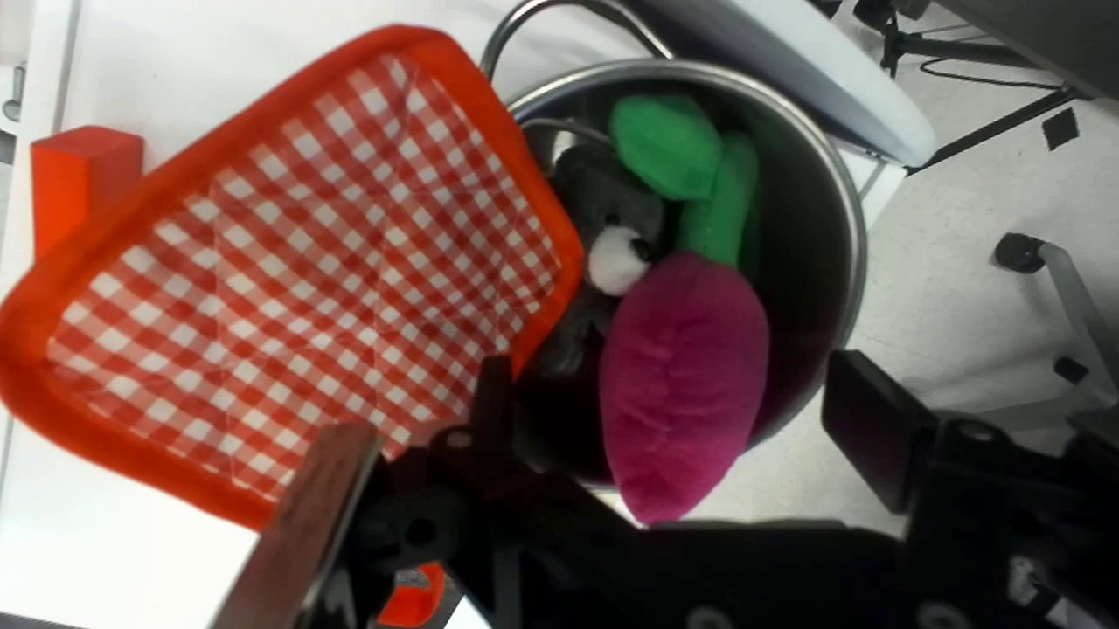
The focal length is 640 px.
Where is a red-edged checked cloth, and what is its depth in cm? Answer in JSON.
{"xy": [339, 254], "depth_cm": 13.6}
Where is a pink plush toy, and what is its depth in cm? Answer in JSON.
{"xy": [685, 355], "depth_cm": 15.8}
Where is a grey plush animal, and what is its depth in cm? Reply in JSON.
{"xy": [612, 203], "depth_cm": 18.5}
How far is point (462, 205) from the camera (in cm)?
14.7
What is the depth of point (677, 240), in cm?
19.1
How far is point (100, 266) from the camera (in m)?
0.111
